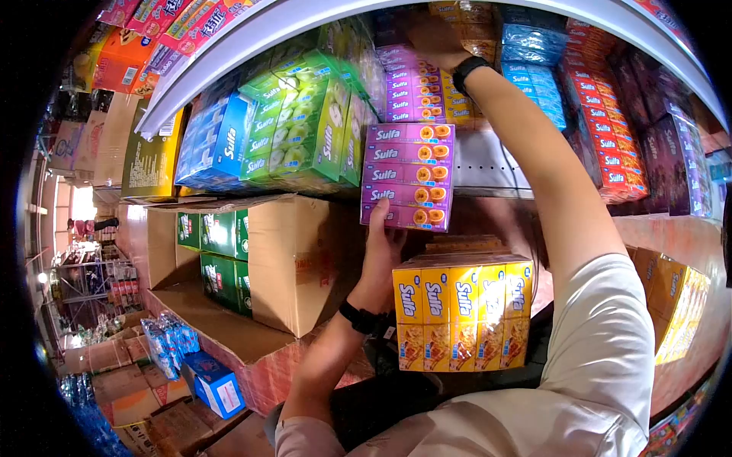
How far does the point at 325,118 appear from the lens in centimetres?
24.4

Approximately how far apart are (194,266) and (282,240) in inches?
14.14

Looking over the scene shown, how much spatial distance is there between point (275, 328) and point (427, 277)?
298mm

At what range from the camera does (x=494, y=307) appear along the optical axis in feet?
0.713

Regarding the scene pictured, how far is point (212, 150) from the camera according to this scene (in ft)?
0.715

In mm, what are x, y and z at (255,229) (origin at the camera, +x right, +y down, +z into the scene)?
(-231, -8, 370)

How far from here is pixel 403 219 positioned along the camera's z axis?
0.326 meters

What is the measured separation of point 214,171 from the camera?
0.758 ft

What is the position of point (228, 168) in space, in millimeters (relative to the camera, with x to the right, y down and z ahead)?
(-203, -85, 246)

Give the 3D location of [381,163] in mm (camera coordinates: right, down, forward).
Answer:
(-5, -102, 327)

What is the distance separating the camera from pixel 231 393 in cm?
86.8

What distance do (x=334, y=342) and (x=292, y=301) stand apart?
93mm

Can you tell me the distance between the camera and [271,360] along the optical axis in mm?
855

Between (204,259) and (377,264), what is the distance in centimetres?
44.8

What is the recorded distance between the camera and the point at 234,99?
0.761ft

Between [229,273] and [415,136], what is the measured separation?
0.458 m

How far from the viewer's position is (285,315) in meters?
0.353
